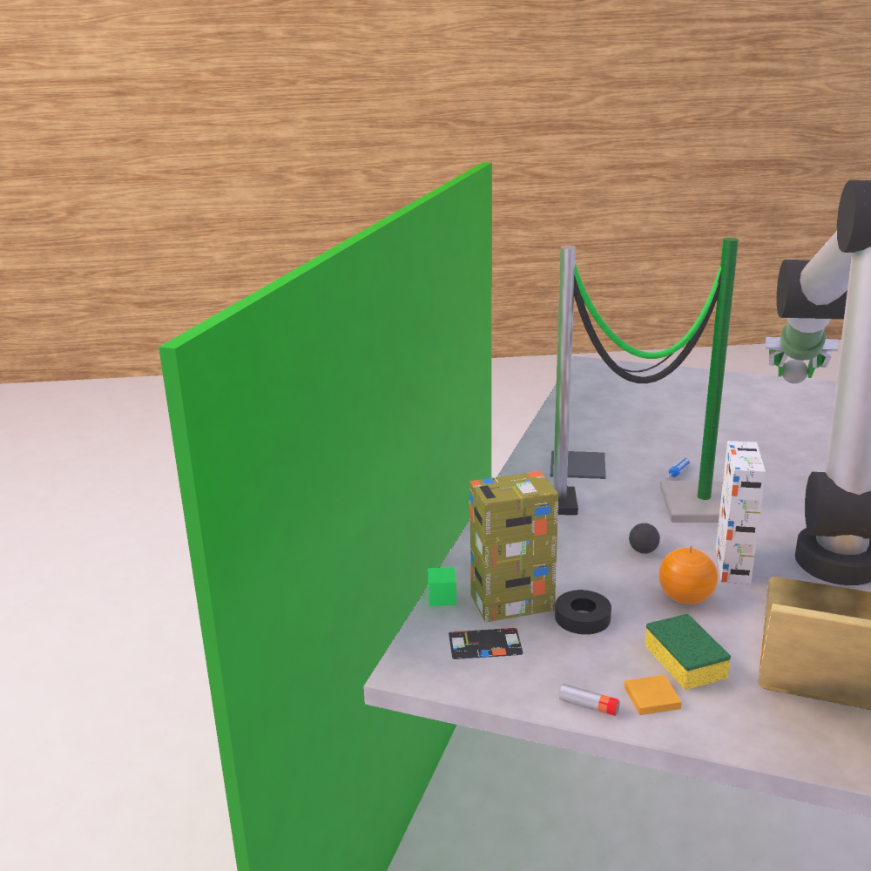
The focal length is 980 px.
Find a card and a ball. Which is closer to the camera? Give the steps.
Card: pixel (485, 643), depth ≈ 120.3 cm
Ball: pixel (794, 371), depth ≈ 166.9 cm
Depths: 120.3 < 166.9
Closer: card
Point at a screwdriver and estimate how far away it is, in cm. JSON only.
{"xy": [678, 468], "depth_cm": 158.5}
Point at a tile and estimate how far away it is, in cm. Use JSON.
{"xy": [584, 464], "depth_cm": 162.8}
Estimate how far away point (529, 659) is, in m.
1.17
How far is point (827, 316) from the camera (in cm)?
145.6
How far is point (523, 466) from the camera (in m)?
1.64
